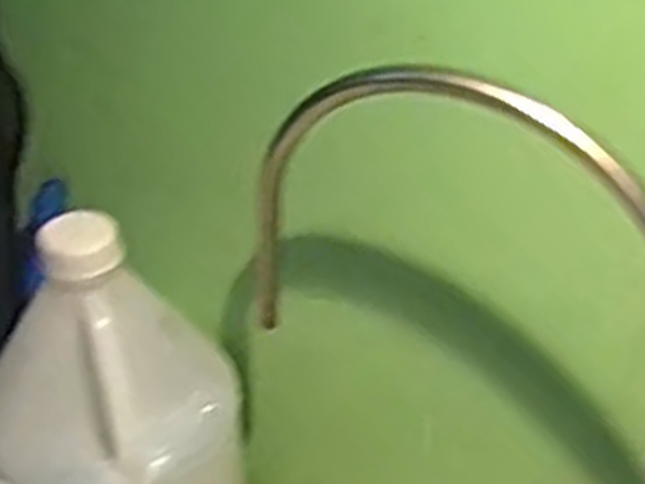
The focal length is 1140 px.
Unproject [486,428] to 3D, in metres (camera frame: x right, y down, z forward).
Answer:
(0.110, 0.126, 0.756)

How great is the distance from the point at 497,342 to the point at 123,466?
0.763 feet

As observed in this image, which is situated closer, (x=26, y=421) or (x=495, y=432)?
(x=26, y=421)

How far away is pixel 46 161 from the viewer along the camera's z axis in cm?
73.0

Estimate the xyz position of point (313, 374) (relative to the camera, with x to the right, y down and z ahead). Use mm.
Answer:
(-6, 89, 762)

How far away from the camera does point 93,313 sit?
2.104ft

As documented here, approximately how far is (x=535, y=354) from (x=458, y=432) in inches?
4.16

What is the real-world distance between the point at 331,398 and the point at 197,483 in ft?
0.42

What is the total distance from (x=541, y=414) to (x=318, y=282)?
0.17 m

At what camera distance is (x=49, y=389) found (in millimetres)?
671

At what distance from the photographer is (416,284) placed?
2.207 feet

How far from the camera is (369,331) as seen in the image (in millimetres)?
720

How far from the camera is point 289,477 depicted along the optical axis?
83.7cm

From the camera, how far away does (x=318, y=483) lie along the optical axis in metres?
0.83

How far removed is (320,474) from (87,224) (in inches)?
11.19

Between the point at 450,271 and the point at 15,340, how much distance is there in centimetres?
24.9

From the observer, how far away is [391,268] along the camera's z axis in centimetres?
66.6

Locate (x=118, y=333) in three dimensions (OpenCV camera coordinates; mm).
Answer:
(-112, 51, 649)

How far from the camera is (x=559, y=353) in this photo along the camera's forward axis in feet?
2.23
